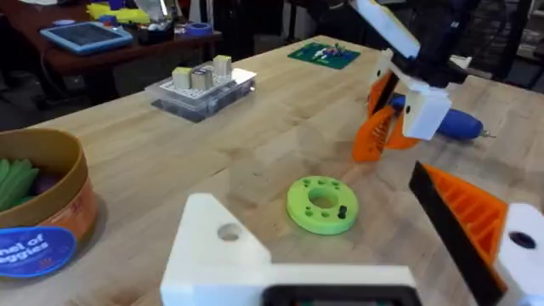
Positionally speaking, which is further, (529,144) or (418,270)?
(529,144)

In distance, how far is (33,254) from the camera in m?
0.283

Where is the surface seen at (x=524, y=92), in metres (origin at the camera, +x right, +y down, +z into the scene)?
(0.609, -0.152, 0.737)

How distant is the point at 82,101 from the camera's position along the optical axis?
221.3 cm

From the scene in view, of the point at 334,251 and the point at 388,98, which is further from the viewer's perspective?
the point at 388,98

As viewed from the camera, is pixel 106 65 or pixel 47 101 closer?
pixel 106 65

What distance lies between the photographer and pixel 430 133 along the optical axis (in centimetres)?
36.3

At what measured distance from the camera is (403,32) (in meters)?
0.341

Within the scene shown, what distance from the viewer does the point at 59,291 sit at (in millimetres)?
295

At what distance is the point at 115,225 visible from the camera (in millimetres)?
360

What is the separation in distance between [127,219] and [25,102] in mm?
2429

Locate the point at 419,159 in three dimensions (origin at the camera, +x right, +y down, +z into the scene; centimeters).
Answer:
(24.0, 0.5, 49.6)

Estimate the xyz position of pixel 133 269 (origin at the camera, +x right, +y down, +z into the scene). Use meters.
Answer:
(-0.140, 0.115, 0.317)

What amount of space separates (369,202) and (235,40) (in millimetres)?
2232

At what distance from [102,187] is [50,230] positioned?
13.2 cm

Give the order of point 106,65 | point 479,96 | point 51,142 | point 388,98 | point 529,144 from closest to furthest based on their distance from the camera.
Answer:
point 51,142, point 388,98, point 529,144, point 479,96, point 106,65

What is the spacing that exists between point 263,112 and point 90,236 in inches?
14.23

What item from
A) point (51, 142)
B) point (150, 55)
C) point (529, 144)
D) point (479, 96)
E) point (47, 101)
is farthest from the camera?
point (47, 101)

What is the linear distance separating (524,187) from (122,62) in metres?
1.237

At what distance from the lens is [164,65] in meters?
2.686

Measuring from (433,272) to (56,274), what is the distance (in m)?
0.388

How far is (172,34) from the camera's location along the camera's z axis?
130.0 cm

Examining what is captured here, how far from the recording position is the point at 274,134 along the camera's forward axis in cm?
53.6
